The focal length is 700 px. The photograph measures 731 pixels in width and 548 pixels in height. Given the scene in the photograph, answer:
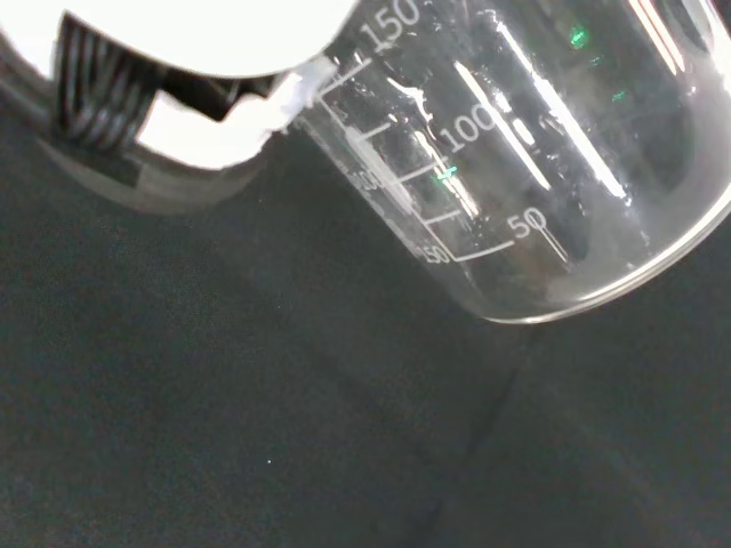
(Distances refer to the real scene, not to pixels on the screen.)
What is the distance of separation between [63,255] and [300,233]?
0.279 feet

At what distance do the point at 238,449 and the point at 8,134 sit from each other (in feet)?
0.432

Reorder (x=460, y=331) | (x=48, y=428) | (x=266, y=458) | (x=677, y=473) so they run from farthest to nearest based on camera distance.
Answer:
(x=677, y=473), (x=460, y=331), (x=266, y=458), (x=48, y=428)

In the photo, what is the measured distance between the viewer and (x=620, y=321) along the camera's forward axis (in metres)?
0.365

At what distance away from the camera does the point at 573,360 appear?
347 mm

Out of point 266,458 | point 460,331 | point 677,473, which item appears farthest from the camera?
point 677,473

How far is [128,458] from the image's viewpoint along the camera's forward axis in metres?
0.238

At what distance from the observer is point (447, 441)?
1.008 feet

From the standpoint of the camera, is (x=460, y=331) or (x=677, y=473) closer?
(x=460, y=331)

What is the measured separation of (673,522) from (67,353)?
32.6 cm

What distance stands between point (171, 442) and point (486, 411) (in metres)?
0.142

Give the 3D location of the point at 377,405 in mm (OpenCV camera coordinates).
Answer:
(4, 54, 289)

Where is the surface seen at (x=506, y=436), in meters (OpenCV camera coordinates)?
(0.064, 0.075, 0.324)

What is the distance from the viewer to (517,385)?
32.8 cm

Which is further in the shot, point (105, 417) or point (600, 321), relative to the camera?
point (600, 321)

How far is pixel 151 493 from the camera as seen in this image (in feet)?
0.794

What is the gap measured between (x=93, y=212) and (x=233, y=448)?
97mm

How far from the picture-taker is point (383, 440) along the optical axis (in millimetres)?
290

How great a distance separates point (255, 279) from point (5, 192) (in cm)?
8.7

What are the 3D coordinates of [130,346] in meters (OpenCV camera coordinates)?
(-0.081, 0.024, 0.239)

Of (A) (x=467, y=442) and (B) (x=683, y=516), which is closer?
(A) (x=467, y=442)

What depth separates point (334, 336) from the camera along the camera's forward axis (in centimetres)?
27.9

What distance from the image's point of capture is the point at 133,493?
23.9 centimetres
